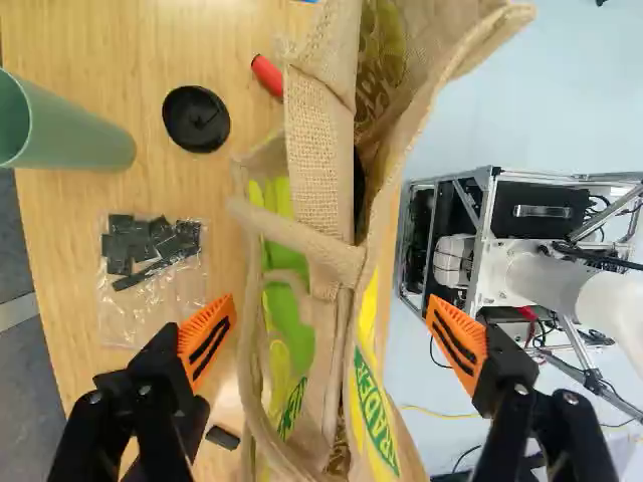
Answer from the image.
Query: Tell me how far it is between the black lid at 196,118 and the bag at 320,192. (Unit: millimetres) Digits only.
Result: 334
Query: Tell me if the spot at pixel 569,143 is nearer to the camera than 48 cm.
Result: No.
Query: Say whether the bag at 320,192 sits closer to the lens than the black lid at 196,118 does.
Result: Yes.
